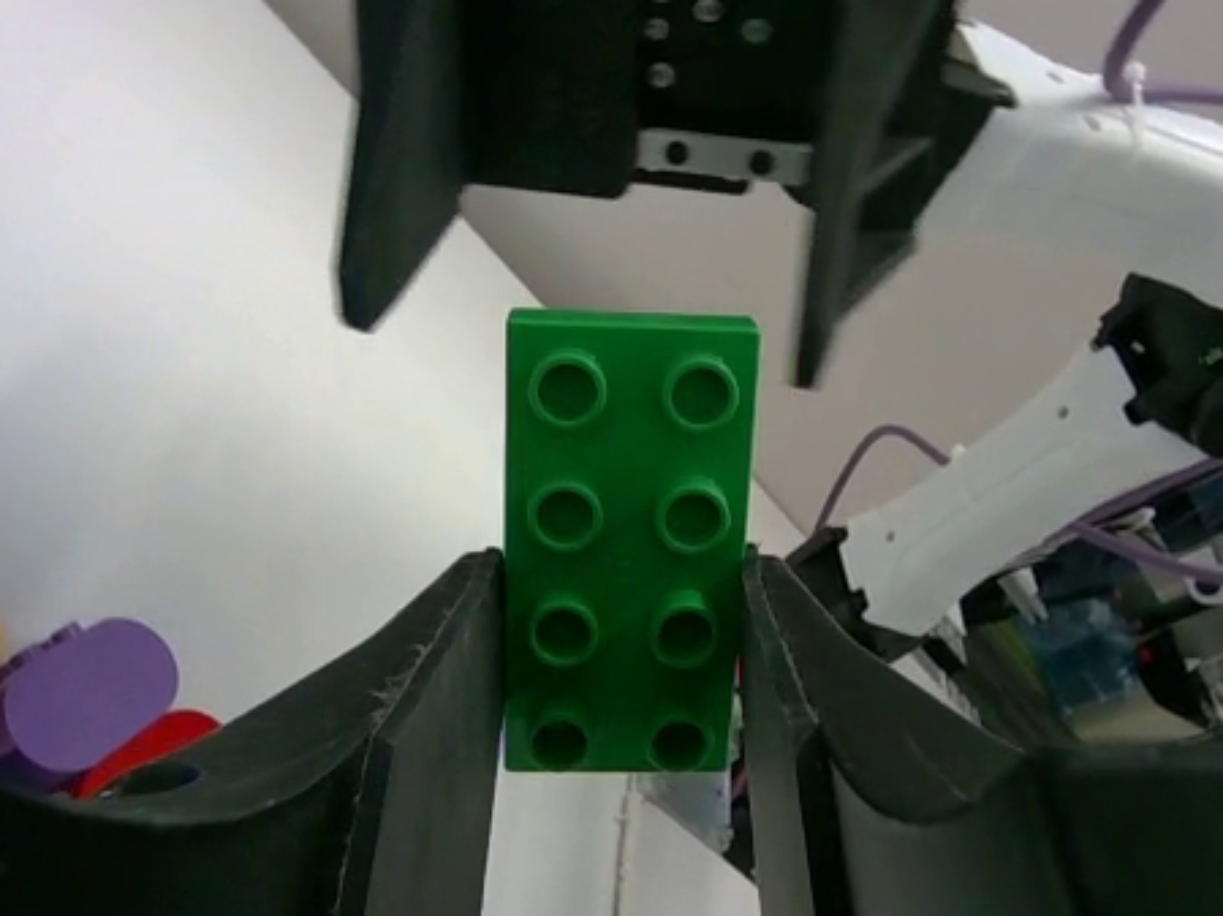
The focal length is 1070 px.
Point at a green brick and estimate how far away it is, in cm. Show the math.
Location: (631, 409)
Opposite edges: (620, 770), (634, 316)
Apparent span = sqrt((634 - 620)^2 + (770 - 316)^2) = 454 px
Real span: about 6.0 cm
Depth = focal length * real span / apparent span = 1070 * 6.0 / 454 = 14.1 cm
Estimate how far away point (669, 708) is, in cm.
14.1
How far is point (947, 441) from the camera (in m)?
0.930
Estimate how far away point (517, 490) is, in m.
0.135
